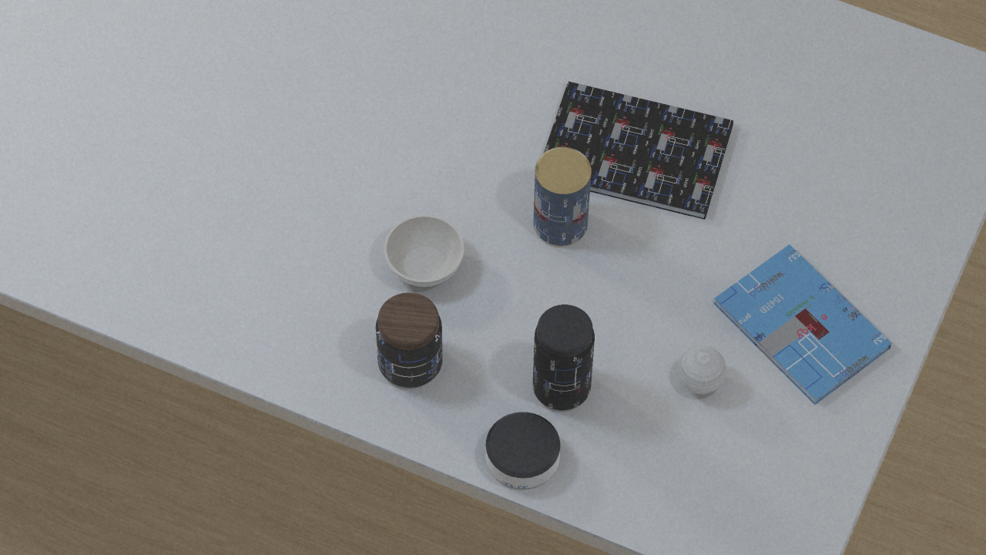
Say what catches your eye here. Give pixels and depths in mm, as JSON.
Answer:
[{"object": "book", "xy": [802, 324], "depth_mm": 3078}]

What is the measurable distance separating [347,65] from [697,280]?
0.532 m

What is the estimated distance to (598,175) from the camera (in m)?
3.189

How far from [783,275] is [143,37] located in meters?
0.867

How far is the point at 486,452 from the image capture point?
2.967 metres

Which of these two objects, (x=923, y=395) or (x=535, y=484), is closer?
(x=535, y=484)

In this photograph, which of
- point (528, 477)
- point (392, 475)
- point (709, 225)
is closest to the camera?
point (528, 477)

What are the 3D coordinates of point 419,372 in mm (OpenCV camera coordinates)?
(-85, 110, 3011)

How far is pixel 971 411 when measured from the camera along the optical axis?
3796mm

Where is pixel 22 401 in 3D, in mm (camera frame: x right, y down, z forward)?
(-683, 181, 3795)

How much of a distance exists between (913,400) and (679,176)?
2.582ft

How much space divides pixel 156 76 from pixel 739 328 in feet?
2.632

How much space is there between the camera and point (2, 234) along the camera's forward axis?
3.153m

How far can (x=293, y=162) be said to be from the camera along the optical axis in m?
3.211

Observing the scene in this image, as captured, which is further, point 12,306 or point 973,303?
point 973,303

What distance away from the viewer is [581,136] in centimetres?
321.9

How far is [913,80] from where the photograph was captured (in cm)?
328.2

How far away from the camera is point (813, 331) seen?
10.080ft
